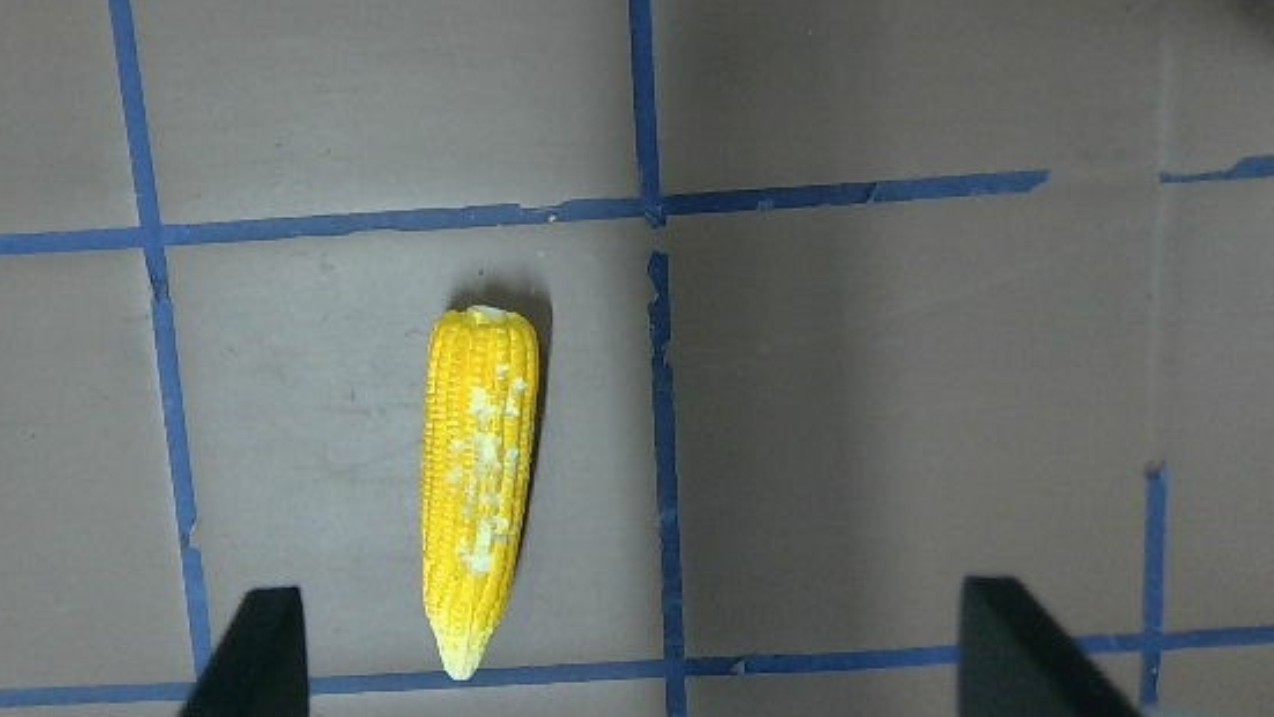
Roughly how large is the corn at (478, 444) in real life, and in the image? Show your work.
Actual size ≈ 17.7 cm
Edge pixels: (465, 679), (486, 309)
Size in pixels = √((486 - 465)² + (679 - 309)²) = 371 px
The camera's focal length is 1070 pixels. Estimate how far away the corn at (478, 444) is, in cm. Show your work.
Depth = focal length × actual size / size in pixels = 1070 × 17.7 / 371 = 51.0 cm
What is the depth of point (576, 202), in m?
0.50
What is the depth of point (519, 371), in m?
0.48
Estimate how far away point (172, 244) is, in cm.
50.5
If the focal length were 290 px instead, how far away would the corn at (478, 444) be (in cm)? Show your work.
Depth = focal length × actual size / size in pixels = 290 × 17.7 / 371 = 13.8 cm
